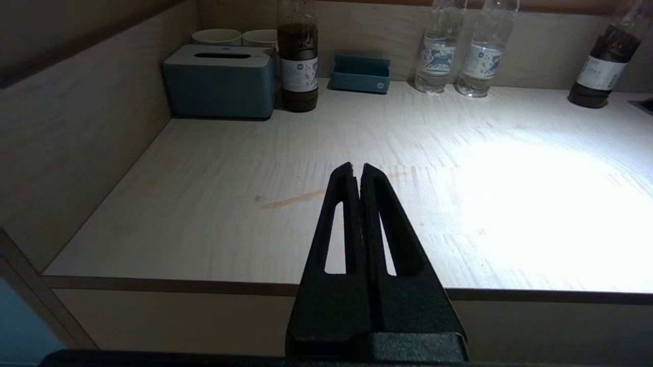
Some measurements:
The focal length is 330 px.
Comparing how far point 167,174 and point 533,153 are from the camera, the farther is point 533,153.
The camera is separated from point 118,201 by 38.9 cm.
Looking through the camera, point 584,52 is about 68.3 cm away.
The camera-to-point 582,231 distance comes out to 38.2 cm.
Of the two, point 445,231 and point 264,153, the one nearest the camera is point 445,231.
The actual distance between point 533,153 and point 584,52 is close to 35.4 cm.
